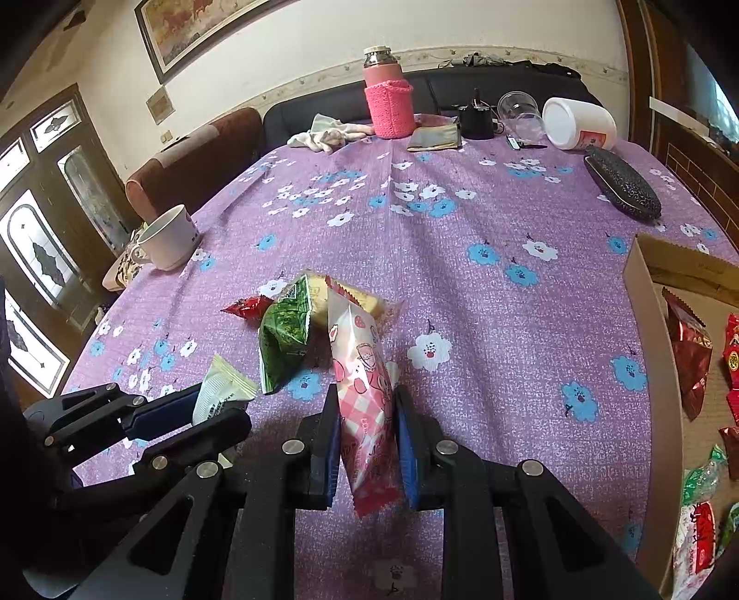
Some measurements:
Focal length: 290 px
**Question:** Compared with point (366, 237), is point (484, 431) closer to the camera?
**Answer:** Yep.

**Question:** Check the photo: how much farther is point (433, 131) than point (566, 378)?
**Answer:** About 27.6 centimetres.

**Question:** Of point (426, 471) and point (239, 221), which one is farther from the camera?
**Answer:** Point (239, 221).

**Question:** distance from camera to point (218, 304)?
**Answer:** About 24.3 centimetres.

